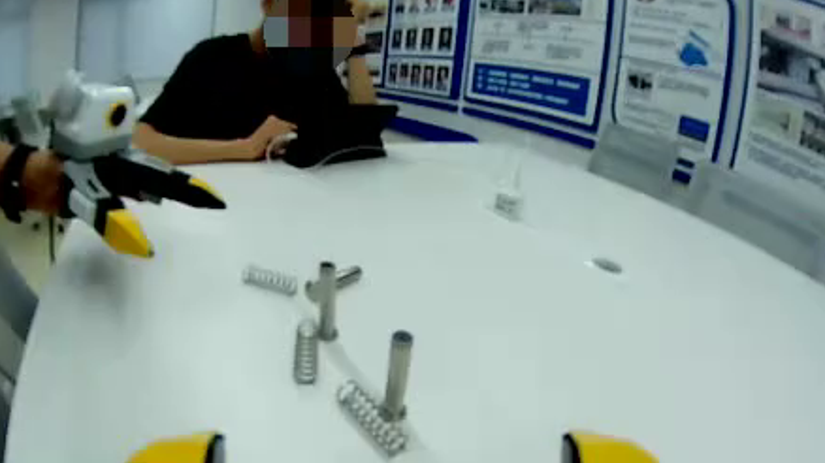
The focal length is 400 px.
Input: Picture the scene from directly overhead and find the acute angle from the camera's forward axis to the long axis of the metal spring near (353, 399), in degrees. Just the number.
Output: 44
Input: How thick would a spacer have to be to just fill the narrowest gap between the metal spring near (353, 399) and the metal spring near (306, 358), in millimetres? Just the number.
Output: 20
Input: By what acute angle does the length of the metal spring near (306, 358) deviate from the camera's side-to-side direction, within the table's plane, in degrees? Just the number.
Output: 79
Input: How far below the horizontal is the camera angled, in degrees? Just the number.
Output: 22
